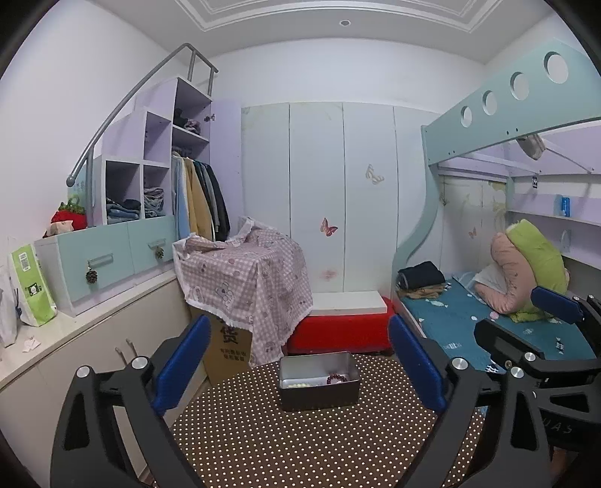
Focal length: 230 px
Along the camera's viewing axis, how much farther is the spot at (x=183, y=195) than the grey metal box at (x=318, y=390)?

about 818 mm

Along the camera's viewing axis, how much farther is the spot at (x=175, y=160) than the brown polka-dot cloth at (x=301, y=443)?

about 863 mm

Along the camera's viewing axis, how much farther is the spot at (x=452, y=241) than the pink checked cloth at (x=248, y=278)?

about 612 mm

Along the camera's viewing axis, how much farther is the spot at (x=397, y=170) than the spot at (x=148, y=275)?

about 600 mm

